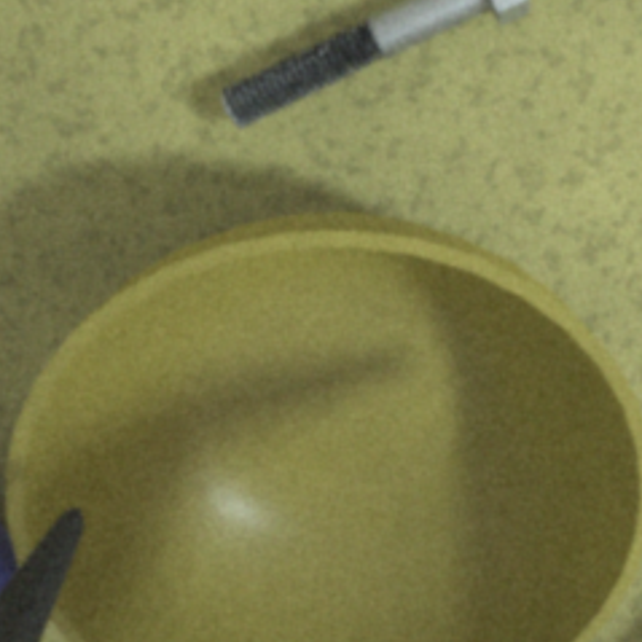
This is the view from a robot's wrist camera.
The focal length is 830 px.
less depth (the bolt at <388, 30> vs the bowl at <334, 482>) ... bolt
the spot at pixel <420, 30> camera range (inches) ... 6.3
distance camera to the spot at pixel <393, 538> (inches) ... 8.8
farther of the spot at pixel <444, 441> and the spot at pixel <92, 12> ... spot at pixel <444, 441>
the spot at pixel <423, 382> camera distance (inches) ... 8.3
the spot at pixel <449, 141> camera range (inches) ... 7.2
the spot at pixel <527, 197> camera depth (inches) ... 7.4
